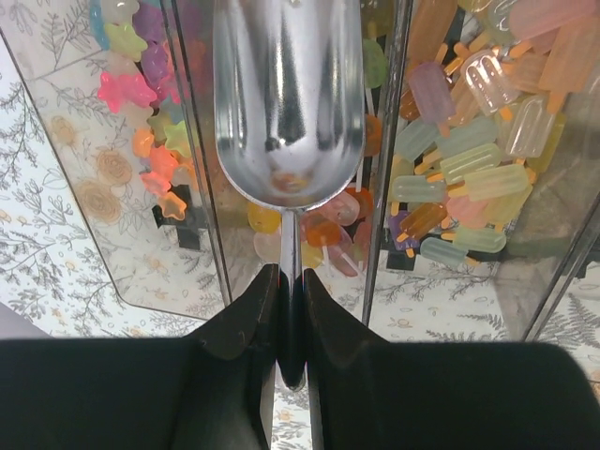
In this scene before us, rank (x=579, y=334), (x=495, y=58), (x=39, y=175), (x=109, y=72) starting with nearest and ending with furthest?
(x=495, y=58) < (x=109, y=72) < (x=579, y=334) < (x=39, y=175)

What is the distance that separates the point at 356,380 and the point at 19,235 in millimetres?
383

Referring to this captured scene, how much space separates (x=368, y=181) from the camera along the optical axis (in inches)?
8.18

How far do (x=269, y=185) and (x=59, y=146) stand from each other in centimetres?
20.3

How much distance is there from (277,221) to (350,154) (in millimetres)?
104

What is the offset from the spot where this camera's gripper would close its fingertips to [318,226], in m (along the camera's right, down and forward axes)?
(0.017, -0.019, 0.079)

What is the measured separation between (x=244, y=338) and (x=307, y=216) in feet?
0.510

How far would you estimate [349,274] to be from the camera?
262mm

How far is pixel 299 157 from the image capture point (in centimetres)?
12.8

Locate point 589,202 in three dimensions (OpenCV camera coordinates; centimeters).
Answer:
(15.8, -1.4, 19.3)

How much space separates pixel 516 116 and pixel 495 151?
0.018m

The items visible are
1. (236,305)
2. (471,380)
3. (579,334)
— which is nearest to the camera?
(471,380)

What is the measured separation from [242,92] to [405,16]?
0.083m

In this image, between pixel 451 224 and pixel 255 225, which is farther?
pixel 255 225

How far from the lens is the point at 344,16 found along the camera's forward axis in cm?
11.9

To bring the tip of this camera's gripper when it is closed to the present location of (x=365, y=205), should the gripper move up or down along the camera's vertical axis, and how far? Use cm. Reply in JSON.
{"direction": "up", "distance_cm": 3.1}

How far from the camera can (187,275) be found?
0.305 metres

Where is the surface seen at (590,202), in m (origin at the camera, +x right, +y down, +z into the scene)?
(0.158, -0.014, 0.193)

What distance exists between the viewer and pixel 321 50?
11.9 cm

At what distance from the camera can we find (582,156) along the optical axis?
18.0 centimetres

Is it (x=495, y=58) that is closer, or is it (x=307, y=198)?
(x=307, y=198)

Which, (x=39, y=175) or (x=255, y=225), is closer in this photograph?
(x=255, y=225)

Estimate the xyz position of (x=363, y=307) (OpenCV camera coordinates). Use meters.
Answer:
(0.053, 0.059, 0.277)

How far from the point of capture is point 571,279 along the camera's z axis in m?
0.223

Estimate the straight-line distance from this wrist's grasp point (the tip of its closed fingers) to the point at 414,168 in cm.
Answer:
9.3

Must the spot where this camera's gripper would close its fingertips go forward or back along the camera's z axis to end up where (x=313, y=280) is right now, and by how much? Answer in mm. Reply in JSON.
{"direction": "back", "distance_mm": 26}

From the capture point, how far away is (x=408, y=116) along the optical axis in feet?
0.584
